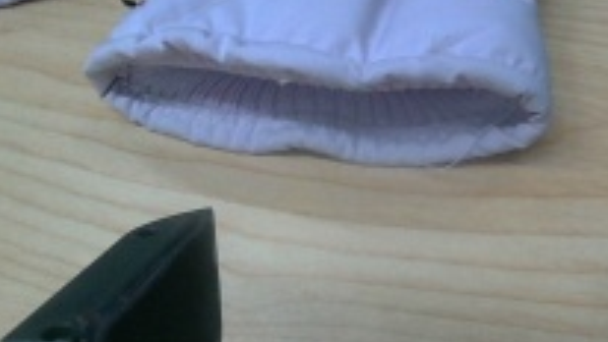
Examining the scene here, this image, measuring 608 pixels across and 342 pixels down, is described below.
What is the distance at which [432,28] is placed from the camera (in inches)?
5.69

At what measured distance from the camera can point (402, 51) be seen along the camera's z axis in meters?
0.141

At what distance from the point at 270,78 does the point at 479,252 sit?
0.199 ft

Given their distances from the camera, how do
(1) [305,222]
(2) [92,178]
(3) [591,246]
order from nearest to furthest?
(3) [591,246], (1) [305,222], (2) [92,178]

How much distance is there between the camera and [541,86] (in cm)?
13.7

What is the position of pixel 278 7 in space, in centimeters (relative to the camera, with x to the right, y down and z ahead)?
(-0.5, -3.8, 15.4)

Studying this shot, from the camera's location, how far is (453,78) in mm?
137

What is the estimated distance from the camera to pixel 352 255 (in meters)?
0.144

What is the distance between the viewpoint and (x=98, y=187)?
0.575 feet

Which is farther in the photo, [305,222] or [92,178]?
[92,178]

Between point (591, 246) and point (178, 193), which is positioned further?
point (178, 193)

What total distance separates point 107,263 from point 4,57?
16.8cm

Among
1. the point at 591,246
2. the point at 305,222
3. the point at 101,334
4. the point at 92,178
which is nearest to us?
the point at 101,334

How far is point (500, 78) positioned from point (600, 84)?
2.01 inches

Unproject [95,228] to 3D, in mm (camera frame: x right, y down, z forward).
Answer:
(-50, 14, 165)

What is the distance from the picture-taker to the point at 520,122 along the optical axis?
0.144 metres

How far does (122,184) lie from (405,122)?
7.5 centimetres

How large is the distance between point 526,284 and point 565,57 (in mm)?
80

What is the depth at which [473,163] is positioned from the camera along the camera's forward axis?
0.156m

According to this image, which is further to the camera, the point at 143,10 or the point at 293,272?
the point at 143,10

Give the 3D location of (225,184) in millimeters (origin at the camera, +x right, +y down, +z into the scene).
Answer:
(-19, 4, 167)

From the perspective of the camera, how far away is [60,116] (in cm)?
19.9

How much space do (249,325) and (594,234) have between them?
78 mm
